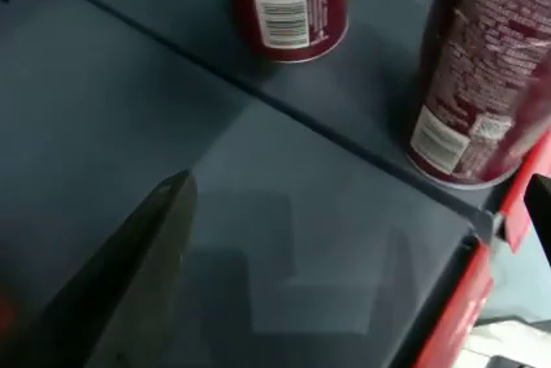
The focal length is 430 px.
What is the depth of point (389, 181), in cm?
22.3
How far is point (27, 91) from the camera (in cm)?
24.1
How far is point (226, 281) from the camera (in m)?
0.202
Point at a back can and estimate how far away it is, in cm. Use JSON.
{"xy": [287, 12], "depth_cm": 21.7}
